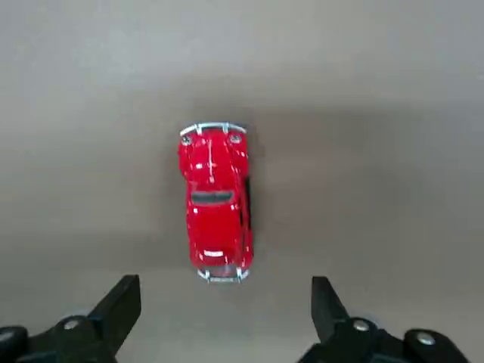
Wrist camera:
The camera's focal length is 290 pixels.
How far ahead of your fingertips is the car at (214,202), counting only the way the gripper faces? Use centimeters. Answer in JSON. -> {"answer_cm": 3.0}
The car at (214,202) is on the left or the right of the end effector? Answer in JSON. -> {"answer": "left"}
